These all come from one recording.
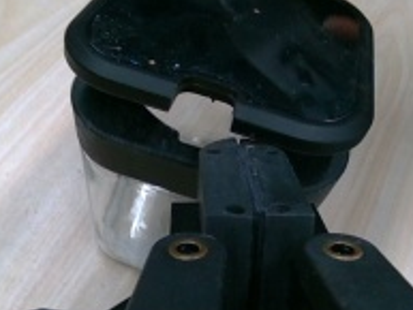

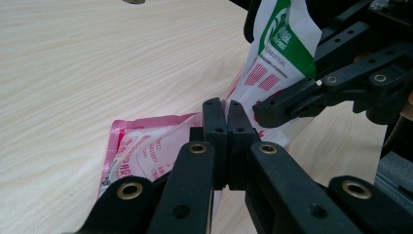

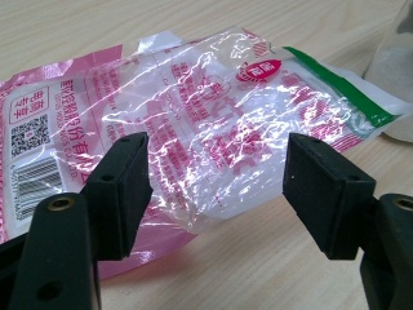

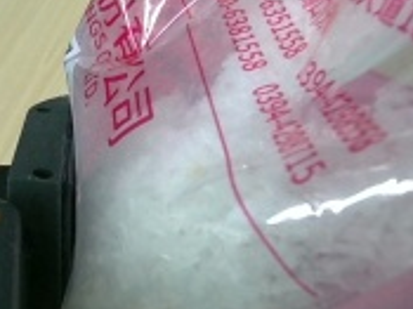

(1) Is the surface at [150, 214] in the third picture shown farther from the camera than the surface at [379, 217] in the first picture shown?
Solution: nope
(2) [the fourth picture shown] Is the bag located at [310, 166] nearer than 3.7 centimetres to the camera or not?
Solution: nope
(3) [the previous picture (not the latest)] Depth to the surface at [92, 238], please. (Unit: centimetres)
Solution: 6.4 centimetres
